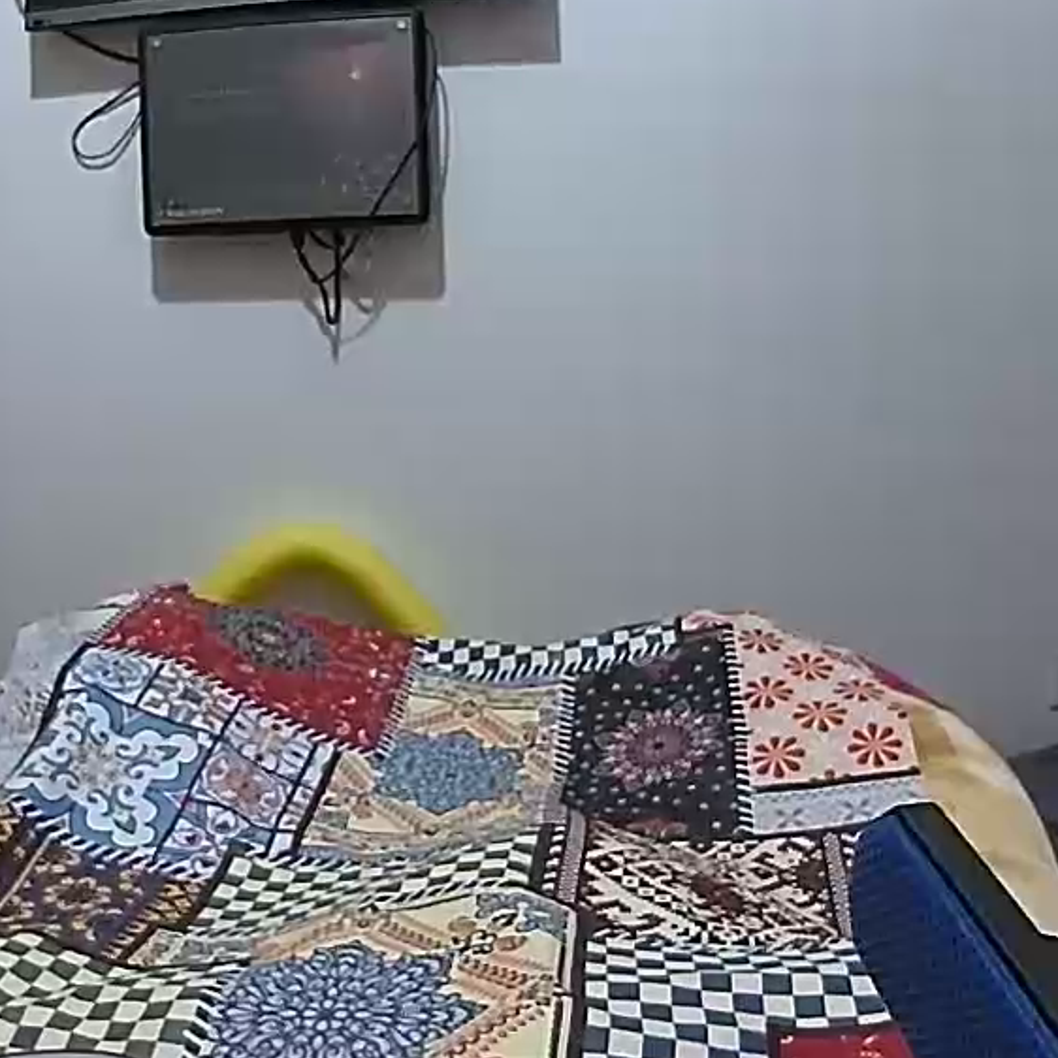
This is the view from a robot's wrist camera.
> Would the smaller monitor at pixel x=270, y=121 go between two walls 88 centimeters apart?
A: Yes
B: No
A
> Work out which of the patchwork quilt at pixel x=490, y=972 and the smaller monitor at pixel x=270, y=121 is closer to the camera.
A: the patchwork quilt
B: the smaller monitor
A
